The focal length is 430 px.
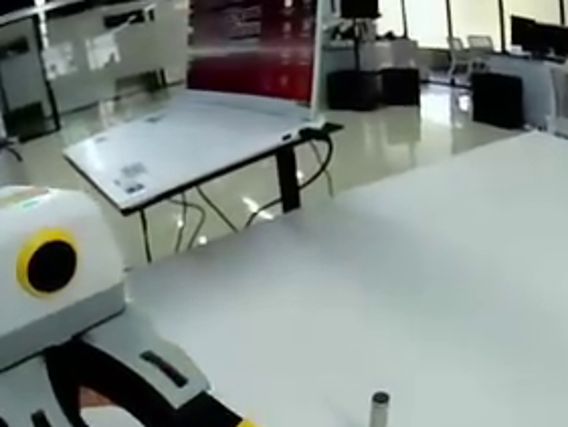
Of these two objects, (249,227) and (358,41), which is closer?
(249,227)

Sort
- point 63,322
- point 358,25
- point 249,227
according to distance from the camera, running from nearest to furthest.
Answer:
point 63,322, point 249,227, point 358,25

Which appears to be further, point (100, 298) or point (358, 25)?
point (358, 25)

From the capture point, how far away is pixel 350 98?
4970mm

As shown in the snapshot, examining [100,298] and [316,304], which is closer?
[100,298]

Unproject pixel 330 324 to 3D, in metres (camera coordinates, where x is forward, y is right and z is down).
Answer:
(0.400, 0.046, 0.105)

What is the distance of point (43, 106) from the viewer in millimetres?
4907

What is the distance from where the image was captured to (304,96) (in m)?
0.496

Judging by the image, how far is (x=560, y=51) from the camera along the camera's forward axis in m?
4.055

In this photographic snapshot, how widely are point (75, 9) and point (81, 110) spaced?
4.679 feet

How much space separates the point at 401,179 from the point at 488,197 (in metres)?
0.162

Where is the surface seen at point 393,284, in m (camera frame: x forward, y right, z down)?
(0.453, 0.120, 0.074)

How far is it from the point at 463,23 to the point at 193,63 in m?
5.533

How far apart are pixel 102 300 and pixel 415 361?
0.272 metres

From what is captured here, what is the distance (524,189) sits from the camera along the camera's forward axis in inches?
26.35

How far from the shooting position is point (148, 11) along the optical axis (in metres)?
5.088

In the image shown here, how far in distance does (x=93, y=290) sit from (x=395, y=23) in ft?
20.728

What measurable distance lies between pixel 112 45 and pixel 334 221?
5.475 m

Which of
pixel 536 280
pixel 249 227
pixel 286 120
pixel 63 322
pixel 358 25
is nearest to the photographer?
pixel 63 322

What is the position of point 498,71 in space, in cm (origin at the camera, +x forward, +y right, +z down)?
(432.5, 248.5, -168.5)

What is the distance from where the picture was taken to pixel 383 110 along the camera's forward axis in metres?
5.019

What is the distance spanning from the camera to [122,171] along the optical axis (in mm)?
454

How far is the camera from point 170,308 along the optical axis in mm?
450
